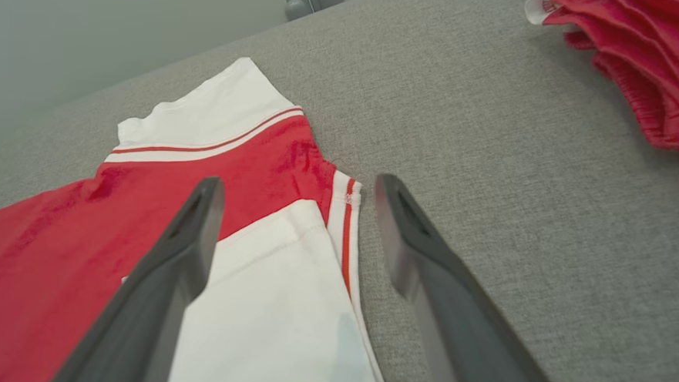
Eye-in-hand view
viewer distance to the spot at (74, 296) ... 227mm
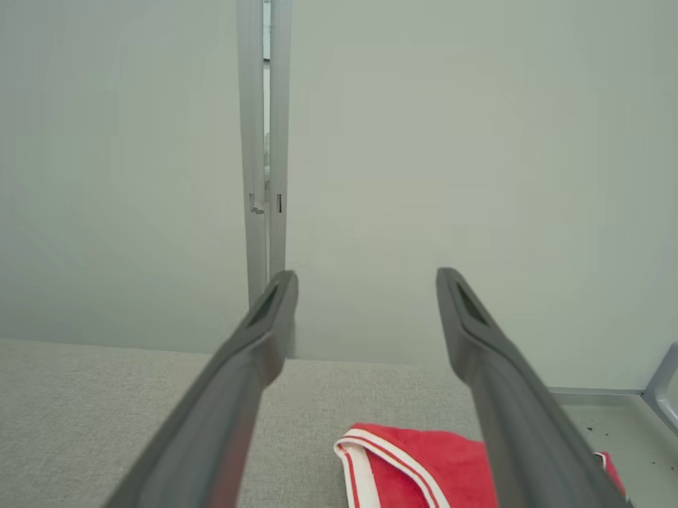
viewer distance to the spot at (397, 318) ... 768mm
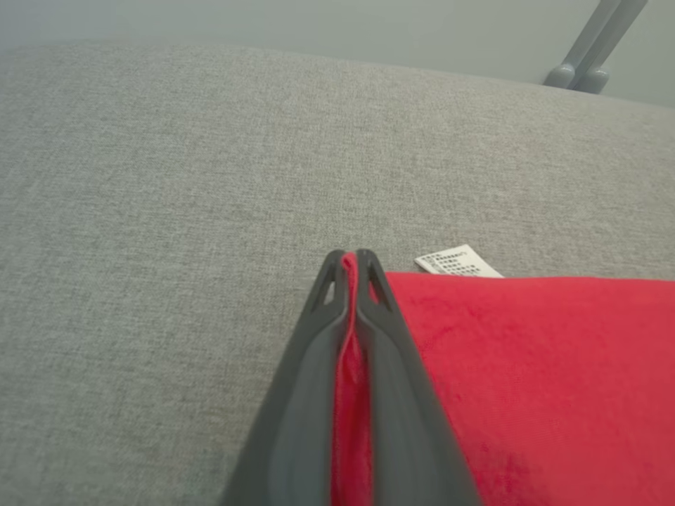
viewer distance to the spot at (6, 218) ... 145mm
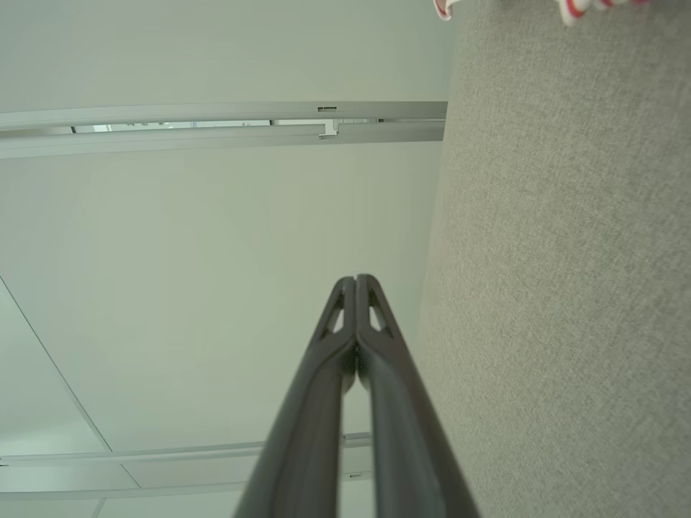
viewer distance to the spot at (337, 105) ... 669mm
